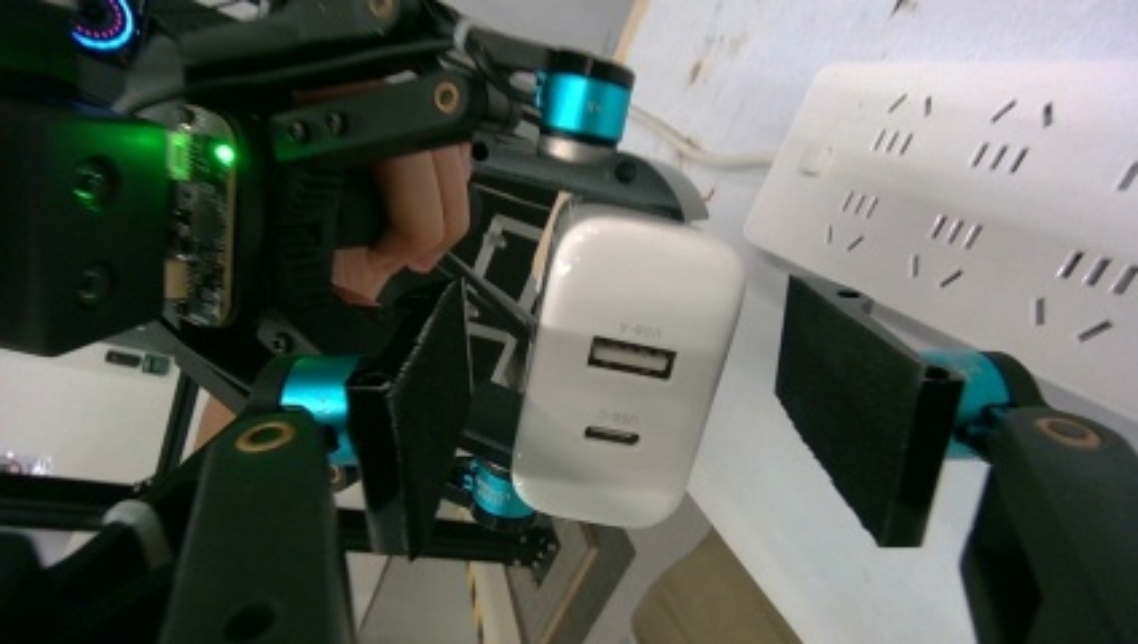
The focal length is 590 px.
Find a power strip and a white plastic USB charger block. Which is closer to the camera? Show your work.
Power strip: pixel (951, 194), depth ≈ 19.1 cm
White plastic USB charger block: pixel (642, 288), depth ≈ 8.0 cm
Depths: 8.0 < 19.1
Closer to the camera: white plastic USB charger block
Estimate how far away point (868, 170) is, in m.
0.224
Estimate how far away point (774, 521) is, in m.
0.255
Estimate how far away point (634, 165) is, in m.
0.096
